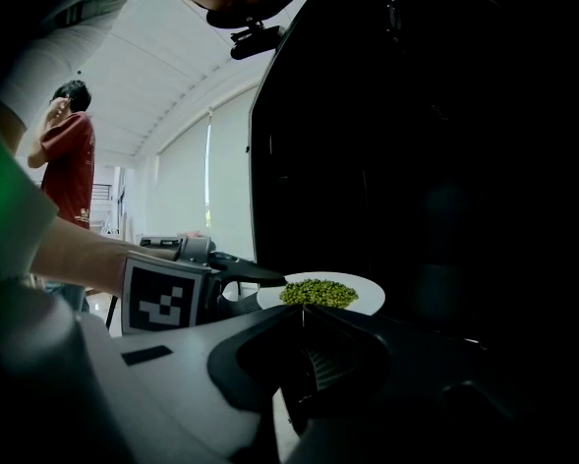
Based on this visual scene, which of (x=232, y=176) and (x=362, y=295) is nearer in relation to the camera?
(x=362, y=295)

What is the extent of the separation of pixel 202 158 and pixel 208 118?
23.47 inches

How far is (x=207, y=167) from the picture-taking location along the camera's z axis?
160.0 centimetres

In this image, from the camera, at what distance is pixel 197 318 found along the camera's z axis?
0.307 feet

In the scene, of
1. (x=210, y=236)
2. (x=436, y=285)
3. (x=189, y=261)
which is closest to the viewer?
(x=189, y=261)

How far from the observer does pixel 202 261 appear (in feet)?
0.440

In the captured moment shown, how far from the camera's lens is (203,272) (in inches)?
4.06

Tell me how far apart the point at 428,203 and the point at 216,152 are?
1.922m

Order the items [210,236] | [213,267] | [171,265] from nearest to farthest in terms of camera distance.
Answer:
[171,265], [213,267], [210,236]

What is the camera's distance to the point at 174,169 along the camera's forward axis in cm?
192.8

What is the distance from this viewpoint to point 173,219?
1949mm

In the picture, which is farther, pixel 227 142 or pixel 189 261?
pixel 227 142

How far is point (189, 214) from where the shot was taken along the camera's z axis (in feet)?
5.831

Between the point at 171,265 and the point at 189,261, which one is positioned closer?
the point at 171,265

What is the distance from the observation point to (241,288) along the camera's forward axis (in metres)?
1.216

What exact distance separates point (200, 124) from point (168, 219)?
1.481 meters

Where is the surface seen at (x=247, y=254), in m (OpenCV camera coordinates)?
(-0.417, 0.217, 1.444)

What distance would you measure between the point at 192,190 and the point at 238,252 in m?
1.078

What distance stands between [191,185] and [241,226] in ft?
3.383

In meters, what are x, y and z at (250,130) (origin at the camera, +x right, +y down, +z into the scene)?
(-0.079, -0.198, 0.257)

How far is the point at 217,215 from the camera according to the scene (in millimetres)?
1565

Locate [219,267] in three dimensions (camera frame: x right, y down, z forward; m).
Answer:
(-0.080, 0.041, 0.161)

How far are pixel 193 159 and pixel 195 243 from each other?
2.207 meters
